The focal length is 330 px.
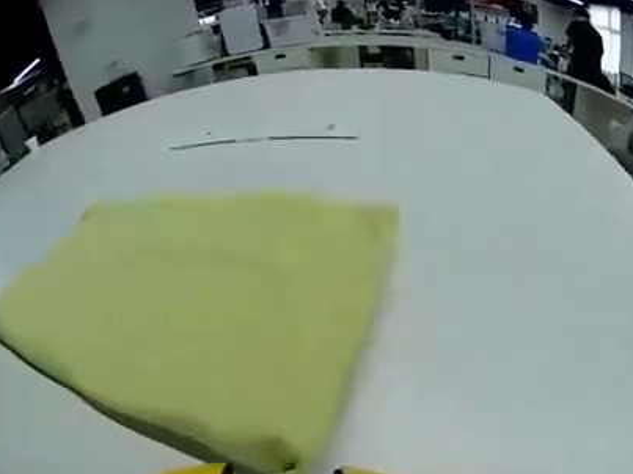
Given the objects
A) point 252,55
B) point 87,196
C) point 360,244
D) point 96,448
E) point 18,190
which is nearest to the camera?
point 96,448

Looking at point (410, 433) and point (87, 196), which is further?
point (87, 196)

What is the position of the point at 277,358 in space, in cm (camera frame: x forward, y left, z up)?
(16.2, 2.0, -6.3)

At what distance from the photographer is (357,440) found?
0.125 meters

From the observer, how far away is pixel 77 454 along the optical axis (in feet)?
0.395

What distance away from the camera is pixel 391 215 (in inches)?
10.08

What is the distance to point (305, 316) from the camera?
180 millimetres

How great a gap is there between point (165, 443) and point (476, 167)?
367mm

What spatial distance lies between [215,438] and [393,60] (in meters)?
4.836

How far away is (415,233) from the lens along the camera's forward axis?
9.66 inches

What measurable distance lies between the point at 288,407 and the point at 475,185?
0.266 meters

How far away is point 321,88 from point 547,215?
518mm

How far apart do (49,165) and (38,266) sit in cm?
66.9

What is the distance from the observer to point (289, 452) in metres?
0.121

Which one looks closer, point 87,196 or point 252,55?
point 87,196

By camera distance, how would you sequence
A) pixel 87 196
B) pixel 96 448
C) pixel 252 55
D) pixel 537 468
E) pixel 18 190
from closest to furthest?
pixel 537 468, pixel 96 448, pixel 87 196, pixel 18 190, pixel 252 55

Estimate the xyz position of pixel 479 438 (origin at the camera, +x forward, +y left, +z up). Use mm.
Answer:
(116, -77, -84)

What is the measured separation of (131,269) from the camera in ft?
0.779

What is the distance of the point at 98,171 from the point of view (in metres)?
0.496

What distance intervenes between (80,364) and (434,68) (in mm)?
2298

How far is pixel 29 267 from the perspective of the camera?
28.4cm

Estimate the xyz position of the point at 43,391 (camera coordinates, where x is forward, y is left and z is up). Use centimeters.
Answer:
(15.5, 19.3, -9.8)

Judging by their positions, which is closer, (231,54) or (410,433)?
(410,433)
